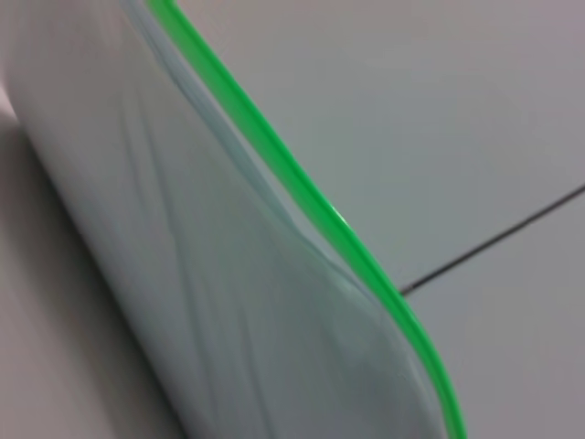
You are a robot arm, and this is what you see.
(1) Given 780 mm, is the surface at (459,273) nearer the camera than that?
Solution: Yes.
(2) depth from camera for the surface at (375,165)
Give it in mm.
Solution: I'd estimate 421 mm.
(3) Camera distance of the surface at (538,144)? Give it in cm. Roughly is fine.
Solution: Estimated at 41 cm.
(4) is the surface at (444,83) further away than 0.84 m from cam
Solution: No.
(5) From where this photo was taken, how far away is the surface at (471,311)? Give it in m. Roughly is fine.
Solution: About 0.39 m.
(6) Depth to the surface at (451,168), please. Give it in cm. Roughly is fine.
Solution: I'd say 41 cm.
